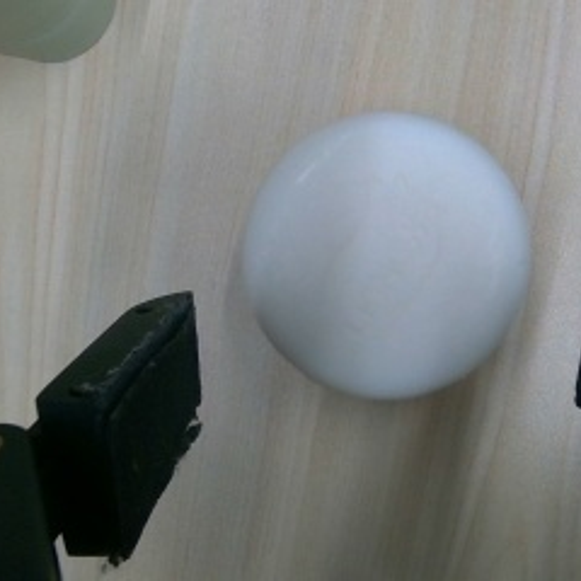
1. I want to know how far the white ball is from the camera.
about 11.3 cm
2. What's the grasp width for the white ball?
about 6.2 cm
